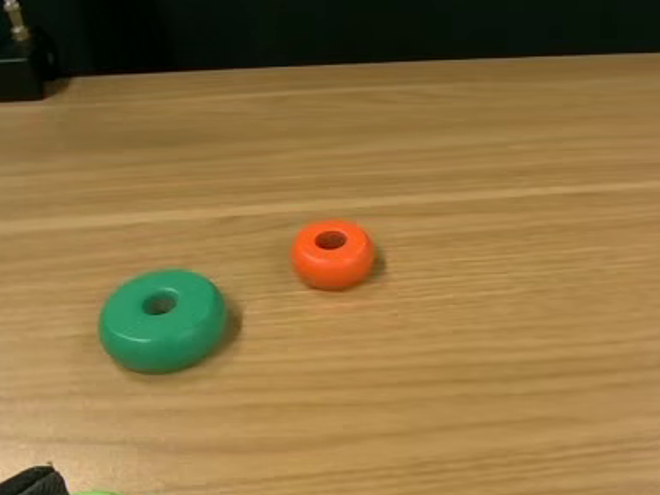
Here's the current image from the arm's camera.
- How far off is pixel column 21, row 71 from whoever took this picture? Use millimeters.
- That's 553mm.
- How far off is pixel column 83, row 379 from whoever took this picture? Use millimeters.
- That's 311mm.
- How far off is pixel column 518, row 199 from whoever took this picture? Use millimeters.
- That's 415mm.
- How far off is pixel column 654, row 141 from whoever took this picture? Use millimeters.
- That's 470mm.
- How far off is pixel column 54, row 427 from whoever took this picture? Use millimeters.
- That's 289mm.
